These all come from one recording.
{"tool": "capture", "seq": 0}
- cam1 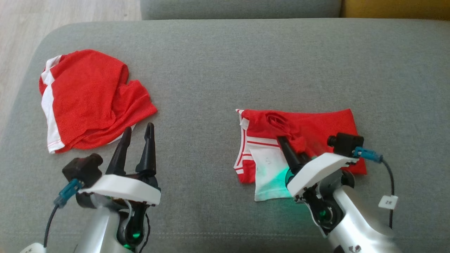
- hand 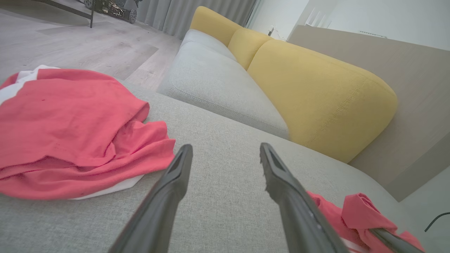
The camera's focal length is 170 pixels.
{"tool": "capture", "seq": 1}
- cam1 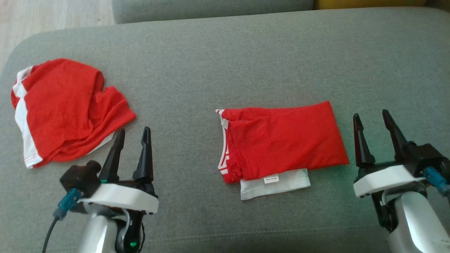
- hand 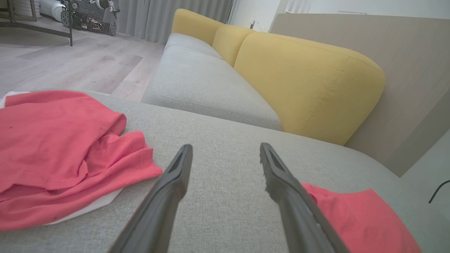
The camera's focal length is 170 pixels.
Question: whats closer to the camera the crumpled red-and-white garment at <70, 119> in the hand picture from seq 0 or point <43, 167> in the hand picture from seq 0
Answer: The nearer one is point <43, 167> in the hand picture from seq 0.

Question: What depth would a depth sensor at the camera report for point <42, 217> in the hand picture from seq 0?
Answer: Looks like 0.136 m.

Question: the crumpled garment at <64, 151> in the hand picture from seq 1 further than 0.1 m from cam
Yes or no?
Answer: Yes

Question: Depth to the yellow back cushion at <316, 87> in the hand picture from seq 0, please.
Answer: It's 0.751 m away.

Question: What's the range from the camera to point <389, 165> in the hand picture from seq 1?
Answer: 0.677 m from the camera.

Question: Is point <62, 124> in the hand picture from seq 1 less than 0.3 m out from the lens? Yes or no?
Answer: Yes

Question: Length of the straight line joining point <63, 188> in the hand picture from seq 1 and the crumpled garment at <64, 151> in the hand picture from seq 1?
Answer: roughly 0.046 m

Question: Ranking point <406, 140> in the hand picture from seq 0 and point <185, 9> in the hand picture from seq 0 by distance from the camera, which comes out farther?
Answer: Point <185, 9> in the hand picture from seq 0, by depth.

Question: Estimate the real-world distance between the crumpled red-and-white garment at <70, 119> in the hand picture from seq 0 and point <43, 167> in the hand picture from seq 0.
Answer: Roughly 0.063 m in a straight line.

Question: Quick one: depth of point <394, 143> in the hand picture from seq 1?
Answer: It's 0.648 m away.

